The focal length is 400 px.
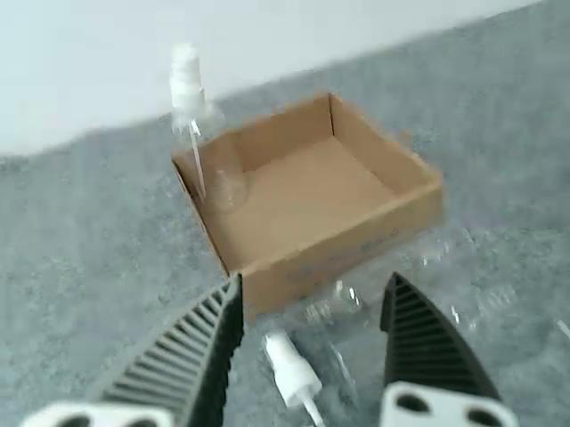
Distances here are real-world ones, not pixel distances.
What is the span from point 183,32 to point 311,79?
0.157m

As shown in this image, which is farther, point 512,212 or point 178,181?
point 178,181

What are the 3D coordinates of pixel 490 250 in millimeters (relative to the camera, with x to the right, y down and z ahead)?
(146, 25, 286)

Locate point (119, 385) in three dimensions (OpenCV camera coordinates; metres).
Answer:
(-0.033, 0.034, 0.081)

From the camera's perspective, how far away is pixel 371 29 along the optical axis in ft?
1.640

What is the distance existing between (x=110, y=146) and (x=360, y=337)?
0.358m

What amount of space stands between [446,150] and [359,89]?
5.60 inches

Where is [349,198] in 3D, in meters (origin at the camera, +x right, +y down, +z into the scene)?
(0.056, -0.015, 0.341)

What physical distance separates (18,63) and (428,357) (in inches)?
19.13

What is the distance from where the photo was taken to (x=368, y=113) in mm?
427

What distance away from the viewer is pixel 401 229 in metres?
0.275

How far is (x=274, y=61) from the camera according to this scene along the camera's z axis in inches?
19.37

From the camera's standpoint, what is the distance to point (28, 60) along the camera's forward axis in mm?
415

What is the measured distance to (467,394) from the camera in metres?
0.077

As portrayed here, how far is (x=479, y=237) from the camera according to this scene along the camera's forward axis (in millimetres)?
295

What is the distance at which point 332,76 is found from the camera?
49.1cm

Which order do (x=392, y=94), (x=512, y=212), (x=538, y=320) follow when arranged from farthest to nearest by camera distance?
(x=392, y=94), (x=512, y=212), (x=538, y=320)

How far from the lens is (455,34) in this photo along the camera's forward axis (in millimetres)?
514

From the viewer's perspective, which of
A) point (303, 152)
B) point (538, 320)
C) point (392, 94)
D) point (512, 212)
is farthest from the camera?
point (392, 94)

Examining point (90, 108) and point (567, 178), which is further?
point (90, 108)

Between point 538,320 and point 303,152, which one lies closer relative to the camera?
point 538,320

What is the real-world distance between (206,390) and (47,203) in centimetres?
39.7

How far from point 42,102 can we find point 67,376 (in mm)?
316
